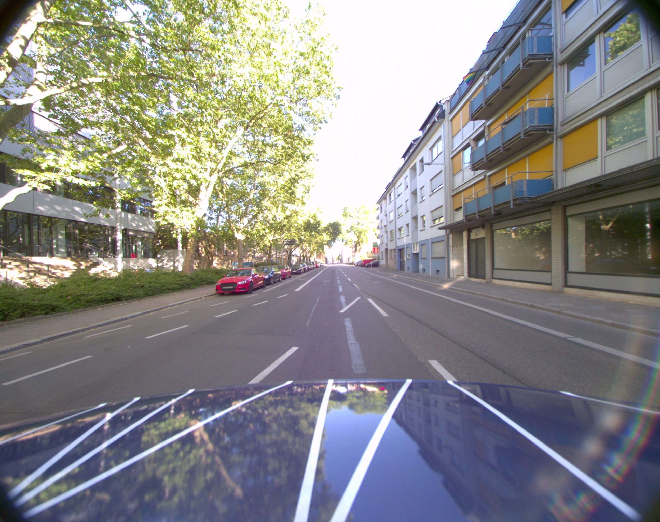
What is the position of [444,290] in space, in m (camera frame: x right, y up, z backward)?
(6.24, -1.50, -12.76)

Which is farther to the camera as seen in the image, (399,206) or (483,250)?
(399,206)

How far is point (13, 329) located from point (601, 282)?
17517mm

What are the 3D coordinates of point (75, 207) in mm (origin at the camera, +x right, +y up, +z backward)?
(-21343, 4702, -19311)

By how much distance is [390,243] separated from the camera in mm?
36230

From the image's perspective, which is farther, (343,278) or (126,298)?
(343,278)

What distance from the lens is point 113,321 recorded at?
7389 millimetres

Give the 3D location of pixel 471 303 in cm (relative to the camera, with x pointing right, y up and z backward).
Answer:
(544, -154, -900)

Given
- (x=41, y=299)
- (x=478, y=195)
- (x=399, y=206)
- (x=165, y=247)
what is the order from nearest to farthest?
(x=41, y=299) < (x=478, y=195) < (x=399, y=206) < (x=165, y=247)

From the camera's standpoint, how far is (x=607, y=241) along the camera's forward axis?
1270 centimetres

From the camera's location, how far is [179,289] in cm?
1301

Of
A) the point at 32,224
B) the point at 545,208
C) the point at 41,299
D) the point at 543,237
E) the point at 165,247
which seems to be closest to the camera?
the point at 41,299

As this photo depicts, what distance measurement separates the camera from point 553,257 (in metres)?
9.15

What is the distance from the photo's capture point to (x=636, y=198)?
6.71 meters

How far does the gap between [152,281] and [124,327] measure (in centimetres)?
627

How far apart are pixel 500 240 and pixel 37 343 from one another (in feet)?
59.1

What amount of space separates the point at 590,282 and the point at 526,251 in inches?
207

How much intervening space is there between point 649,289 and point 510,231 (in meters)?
6.45

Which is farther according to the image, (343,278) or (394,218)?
(394,218)

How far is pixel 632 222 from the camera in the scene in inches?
498

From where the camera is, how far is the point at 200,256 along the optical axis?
137ft

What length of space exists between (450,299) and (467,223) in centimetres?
525

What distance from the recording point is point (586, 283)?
8.12 m
